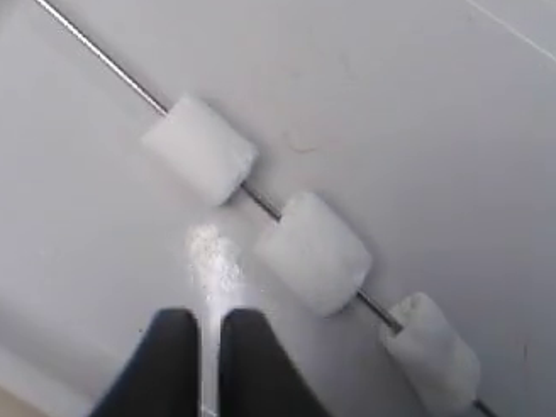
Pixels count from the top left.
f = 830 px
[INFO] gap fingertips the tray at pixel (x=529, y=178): 17.1 cm
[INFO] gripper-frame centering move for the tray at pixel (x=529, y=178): right by 9.8 cm, down by 2.9 cm
